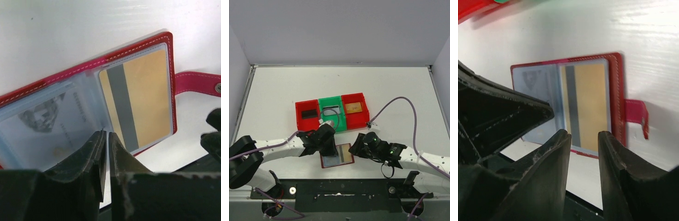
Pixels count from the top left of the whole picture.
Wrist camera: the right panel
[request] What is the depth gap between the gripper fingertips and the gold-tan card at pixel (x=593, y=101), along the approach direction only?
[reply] approx. 49 mm
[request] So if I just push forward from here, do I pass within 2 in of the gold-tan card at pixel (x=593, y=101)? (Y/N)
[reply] Y
